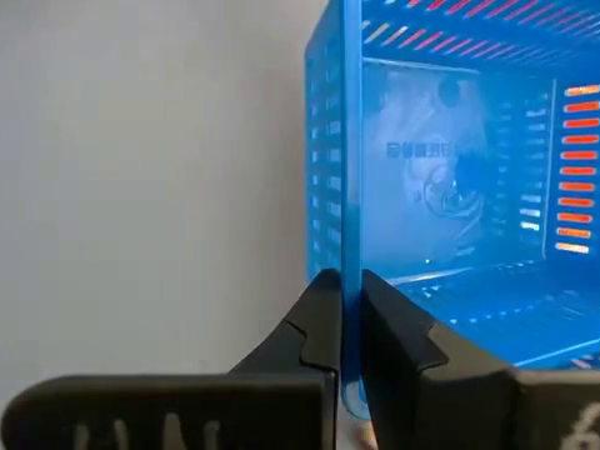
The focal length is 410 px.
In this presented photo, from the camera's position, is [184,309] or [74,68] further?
[74,68]

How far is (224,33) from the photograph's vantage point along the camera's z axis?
0.390 metres

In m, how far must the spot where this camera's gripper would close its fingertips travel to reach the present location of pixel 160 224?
0.263

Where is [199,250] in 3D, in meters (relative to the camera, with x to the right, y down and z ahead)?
(-0.081, 0.021, 0.334)

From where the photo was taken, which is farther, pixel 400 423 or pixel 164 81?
pixel 164 81

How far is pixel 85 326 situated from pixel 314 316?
0.296 metres

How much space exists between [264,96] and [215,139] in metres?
0.061

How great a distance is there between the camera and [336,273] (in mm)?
104

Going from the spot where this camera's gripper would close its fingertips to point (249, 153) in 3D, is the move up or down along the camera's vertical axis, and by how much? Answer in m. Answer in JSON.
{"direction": "up", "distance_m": 0.081}

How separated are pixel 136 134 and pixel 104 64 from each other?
0.077 meters

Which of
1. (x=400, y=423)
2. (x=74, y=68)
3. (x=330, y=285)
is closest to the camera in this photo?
(x=400, y=423)

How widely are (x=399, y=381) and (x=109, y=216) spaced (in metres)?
0.321

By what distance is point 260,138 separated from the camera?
1.199 ft

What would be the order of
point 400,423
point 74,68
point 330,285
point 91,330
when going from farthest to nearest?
point 74,68
point 91,330
point 330,285
point 400,423

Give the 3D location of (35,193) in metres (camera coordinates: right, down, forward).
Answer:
(-0.215, -0.026, 0.339)

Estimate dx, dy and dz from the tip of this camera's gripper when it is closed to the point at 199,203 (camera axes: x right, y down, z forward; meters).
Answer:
(-0.099, -0.036, 0.236)

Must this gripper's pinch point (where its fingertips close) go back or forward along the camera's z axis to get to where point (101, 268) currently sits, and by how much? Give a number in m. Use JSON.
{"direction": "forward", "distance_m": 0.217}

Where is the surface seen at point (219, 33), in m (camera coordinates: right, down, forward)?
(-0.076, -0.182, 0.389)

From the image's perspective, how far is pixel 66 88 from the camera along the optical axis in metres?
0.365

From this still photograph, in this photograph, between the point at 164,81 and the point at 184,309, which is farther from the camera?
the point at 164,81

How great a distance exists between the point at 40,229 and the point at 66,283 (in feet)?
0.163

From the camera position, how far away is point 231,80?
37.8 cm

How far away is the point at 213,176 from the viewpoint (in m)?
0.352

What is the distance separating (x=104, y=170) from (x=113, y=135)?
0.108 ft

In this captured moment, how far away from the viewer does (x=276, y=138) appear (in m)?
0.367

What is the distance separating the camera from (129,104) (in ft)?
1.196

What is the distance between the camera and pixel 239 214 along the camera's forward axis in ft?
1.130
